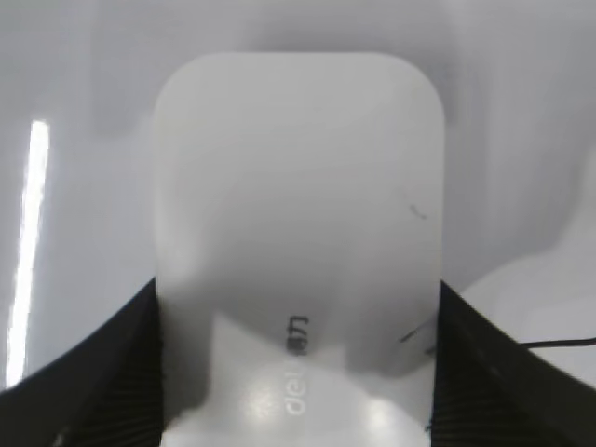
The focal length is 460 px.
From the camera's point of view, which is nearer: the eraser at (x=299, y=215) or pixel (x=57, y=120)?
the eraser at (x=299, y=215)
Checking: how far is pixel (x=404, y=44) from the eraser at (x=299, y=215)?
approx. 6.1 centimeters
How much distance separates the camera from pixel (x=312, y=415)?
approx. 10.0 centimeters
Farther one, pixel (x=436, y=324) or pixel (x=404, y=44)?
pixel (x=404, y=44)
